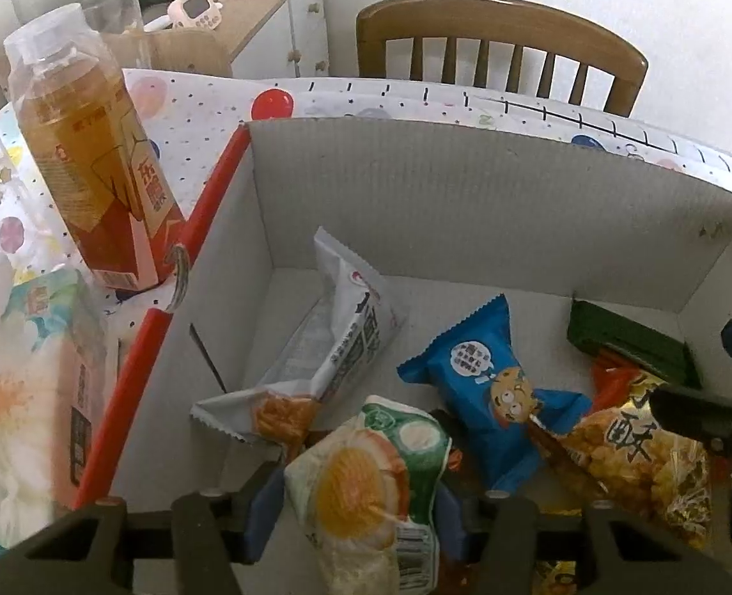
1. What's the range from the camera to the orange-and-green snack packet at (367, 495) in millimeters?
That's 122 millimetres.
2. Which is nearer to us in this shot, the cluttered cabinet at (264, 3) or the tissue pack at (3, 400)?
Going with the tissue pack.
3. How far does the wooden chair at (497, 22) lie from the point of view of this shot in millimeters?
Maybe 618 millimetres.
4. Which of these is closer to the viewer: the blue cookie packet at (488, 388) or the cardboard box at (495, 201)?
The blue cookie packet.
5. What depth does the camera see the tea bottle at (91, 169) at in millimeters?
It's 214 millimetres away.
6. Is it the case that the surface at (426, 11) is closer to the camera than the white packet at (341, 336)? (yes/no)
no
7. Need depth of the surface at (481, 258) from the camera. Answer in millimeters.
Close to 267 millimetres.
